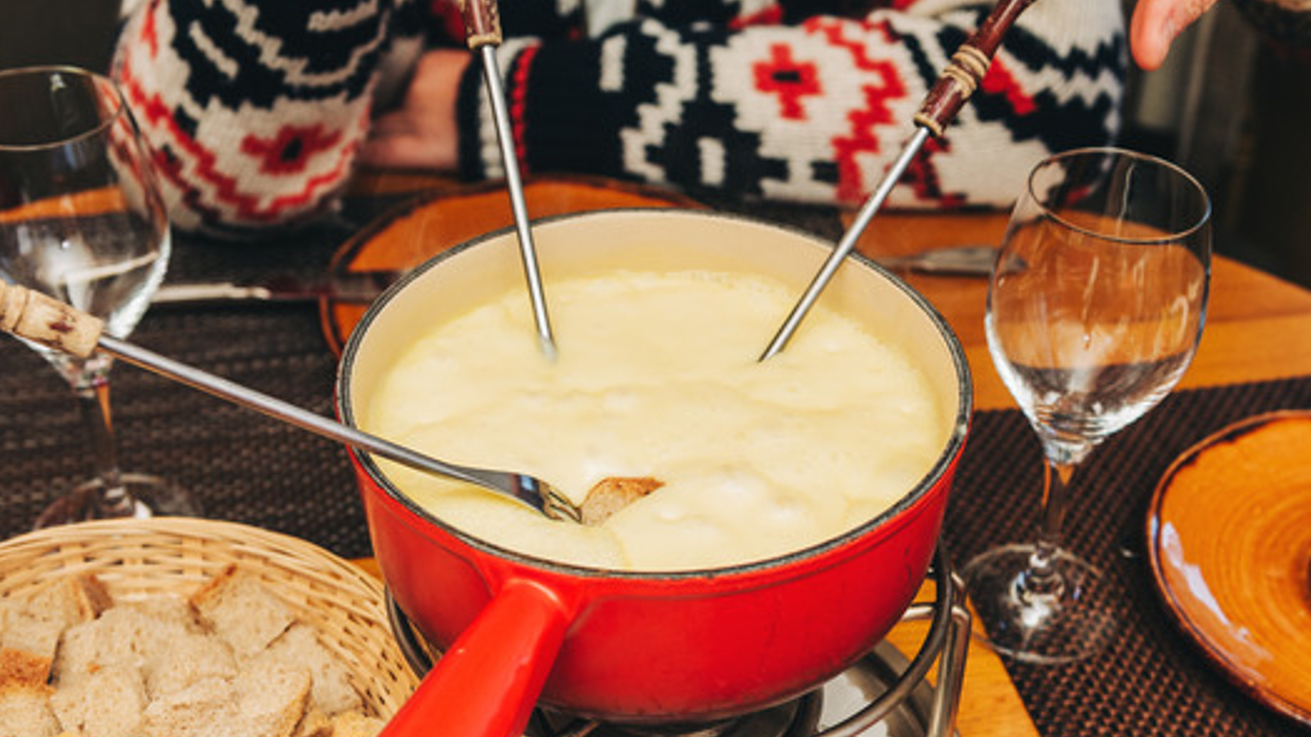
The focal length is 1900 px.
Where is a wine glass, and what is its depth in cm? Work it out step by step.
Location: (1087, 363)
Edge pixels: (1027, 658), (1127, 153)
Apparent span = √((1127 - 1027)² + (658 - 153)²) = 515 px
Real span ≈ 21.5 cm
Distance = focal length · real span / apparent span = 1900 · 21.5 / 515 = 79.3 cm
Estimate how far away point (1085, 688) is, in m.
0.821
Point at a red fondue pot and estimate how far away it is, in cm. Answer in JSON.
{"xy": [593, 605], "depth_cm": 58.9}
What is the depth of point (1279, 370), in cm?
102.1
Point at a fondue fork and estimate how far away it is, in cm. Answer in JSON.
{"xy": [88, 338], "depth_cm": 61.2}
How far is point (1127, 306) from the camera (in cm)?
77.9
